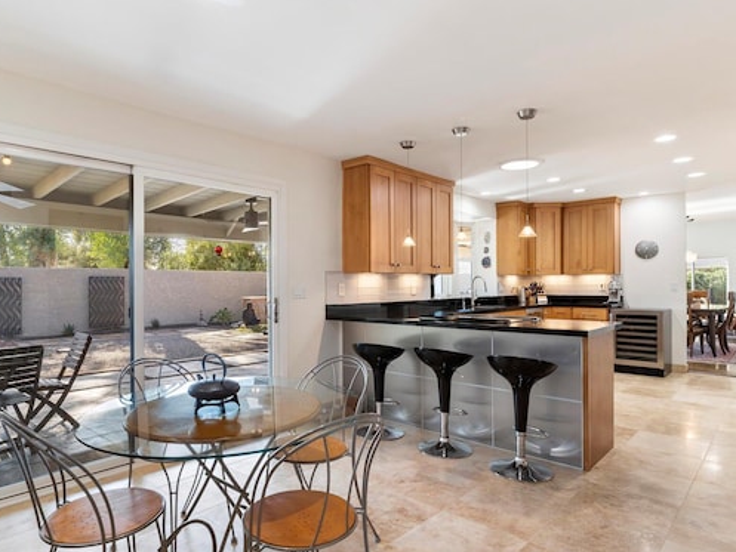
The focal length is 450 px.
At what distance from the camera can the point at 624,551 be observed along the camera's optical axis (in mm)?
2223

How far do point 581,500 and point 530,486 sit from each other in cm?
29

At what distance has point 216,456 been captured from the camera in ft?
4.86

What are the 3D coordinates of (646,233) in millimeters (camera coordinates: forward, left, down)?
(6973, -4030, -613)

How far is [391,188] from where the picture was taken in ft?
15.5

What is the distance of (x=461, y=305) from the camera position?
6.19 metres

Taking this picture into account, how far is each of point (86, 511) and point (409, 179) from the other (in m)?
4.14

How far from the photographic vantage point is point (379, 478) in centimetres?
296

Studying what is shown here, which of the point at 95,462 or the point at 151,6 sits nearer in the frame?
the point at 151,6

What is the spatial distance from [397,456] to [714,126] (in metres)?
3.64

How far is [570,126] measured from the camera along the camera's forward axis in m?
3.81

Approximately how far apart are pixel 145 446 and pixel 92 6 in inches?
76.2

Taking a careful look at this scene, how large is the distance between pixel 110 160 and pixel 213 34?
1.27 meters

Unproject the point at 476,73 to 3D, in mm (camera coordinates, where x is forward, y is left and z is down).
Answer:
(2815, -636, -1211)

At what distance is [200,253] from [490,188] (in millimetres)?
4121

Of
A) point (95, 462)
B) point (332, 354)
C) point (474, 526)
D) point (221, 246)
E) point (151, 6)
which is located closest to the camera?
point (151, 6)

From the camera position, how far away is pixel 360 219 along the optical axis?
14.6ft

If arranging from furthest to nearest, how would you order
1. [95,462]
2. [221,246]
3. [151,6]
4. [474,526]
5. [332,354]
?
[332,354] > [221,246] > [95,462] > [474,526] > [151,6]

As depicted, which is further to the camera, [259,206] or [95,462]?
[259,206]

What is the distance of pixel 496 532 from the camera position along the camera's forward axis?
2348mm

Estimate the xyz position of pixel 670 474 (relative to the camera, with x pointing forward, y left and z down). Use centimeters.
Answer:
(314, -200, 133)

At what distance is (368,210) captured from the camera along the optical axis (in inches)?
174

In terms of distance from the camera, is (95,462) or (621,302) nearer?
(95,462)
